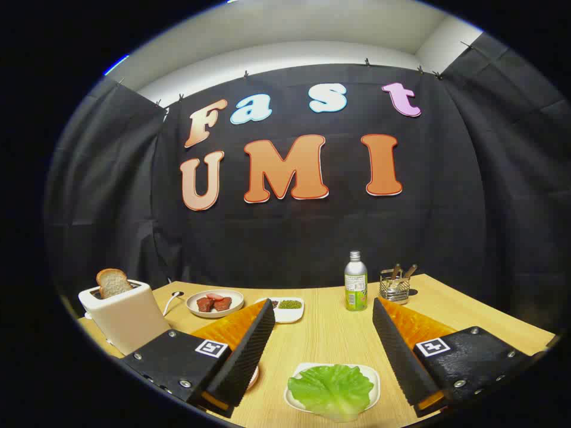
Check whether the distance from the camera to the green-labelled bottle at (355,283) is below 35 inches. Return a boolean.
True
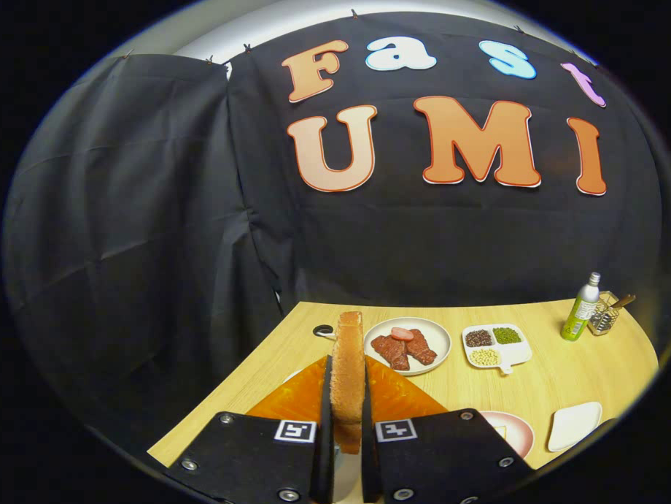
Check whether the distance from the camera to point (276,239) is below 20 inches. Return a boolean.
False
